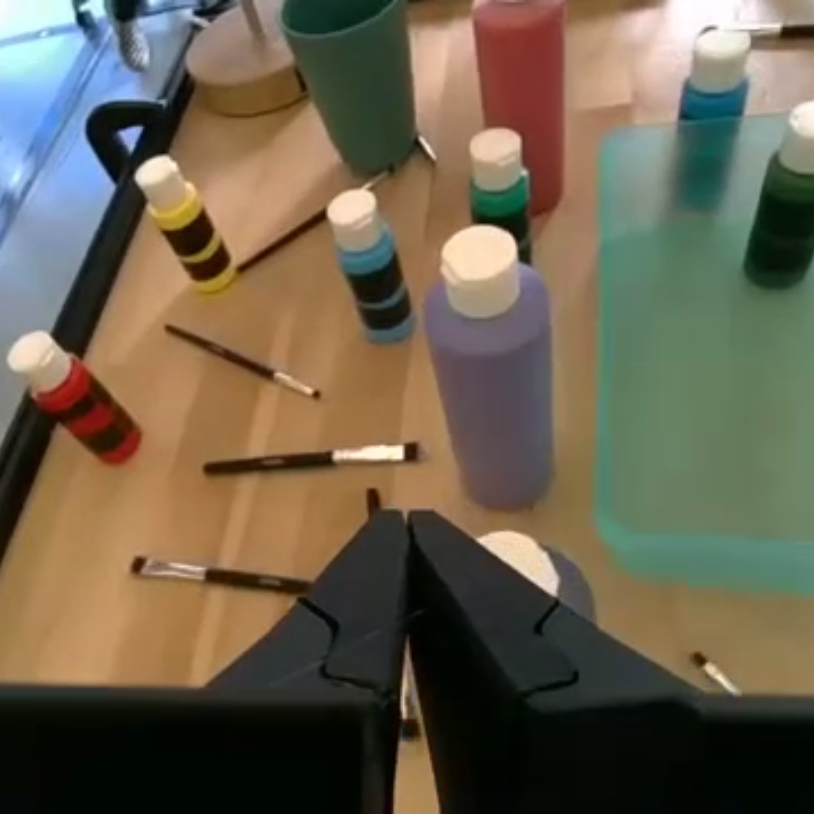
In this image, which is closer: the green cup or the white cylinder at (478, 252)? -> the white cylinder
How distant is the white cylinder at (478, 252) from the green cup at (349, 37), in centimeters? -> 26.0 cm
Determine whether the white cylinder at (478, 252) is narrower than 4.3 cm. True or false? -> true
